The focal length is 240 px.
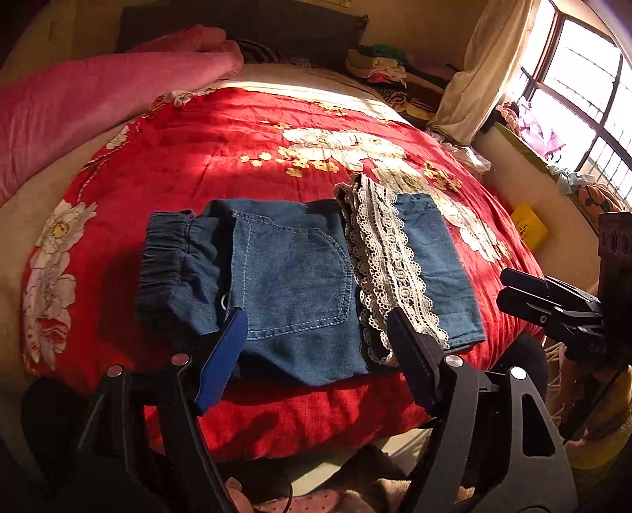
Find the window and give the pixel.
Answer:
(585,79)

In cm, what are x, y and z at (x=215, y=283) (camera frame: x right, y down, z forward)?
(-6.9, 2.1, 15.7)

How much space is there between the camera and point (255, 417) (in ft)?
0.50

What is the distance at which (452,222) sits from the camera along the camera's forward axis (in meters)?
0.36

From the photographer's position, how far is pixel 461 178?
0.53 m

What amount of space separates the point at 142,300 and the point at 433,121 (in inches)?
78.87

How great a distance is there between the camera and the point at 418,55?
1.37m

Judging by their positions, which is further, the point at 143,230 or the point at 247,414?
the point at 143,230

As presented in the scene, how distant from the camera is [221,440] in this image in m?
0.13

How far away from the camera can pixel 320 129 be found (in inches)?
18.45

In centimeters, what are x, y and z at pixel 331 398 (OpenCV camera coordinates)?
(1.4, 12.2, 17.7)

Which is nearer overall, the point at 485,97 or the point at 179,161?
the point at 179,161

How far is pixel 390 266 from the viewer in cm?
22.8

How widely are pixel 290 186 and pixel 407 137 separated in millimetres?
527

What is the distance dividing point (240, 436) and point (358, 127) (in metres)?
0.66

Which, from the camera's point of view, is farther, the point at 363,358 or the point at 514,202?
the point at 514,202

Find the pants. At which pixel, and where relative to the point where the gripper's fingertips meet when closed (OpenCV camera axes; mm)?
[292,284], offset (-18, -9, 64)

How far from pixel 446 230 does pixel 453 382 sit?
0.29m

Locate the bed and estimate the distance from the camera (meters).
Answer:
(237, 158), 0.332 meters

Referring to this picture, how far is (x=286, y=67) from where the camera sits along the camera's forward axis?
1.24m

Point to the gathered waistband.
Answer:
(174,261)
